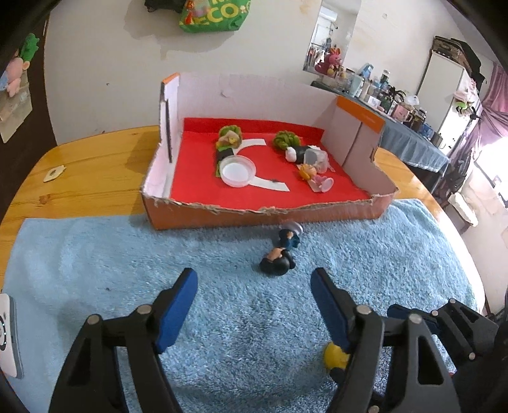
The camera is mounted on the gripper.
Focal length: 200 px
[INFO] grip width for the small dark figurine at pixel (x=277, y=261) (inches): 1.1
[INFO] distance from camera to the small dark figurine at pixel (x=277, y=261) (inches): 6.1
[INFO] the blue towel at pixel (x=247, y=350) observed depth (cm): 11.7
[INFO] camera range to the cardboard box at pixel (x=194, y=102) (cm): 25.8
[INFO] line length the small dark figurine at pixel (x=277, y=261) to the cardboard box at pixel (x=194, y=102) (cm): 26.8
